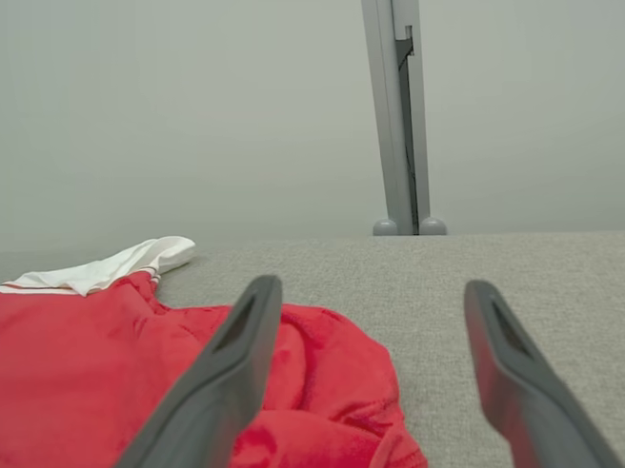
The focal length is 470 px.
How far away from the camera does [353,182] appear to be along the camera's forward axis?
67.4 cm

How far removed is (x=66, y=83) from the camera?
747 mm

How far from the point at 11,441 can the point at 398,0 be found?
0.555m

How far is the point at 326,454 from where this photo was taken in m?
0.159

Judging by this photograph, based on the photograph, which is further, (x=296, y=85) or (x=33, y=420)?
(x=296, y=85)

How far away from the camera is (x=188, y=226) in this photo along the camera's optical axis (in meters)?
0.798

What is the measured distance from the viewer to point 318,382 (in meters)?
0.211

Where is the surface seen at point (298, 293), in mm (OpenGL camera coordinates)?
(-9, -41, -323)

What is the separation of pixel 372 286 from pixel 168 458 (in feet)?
0.846

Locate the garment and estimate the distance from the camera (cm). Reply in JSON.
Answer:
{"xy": [8, 423], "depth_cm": 25.0}

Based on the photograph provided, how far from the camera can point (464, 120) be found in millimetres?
589

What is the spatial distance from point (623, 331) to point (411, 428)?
0.131 m

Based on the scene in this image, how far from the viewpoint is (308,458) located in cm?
15.7

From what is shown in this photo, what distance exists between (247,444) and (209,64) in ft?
1.931

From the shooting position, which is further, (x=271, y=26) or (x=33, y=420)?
(x=271, y=26)

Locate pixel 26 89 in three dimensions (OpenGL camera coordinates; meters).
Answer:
(-0.429, 0.217, -0.775)

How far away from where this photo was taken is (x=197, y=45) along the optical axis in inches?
25.79
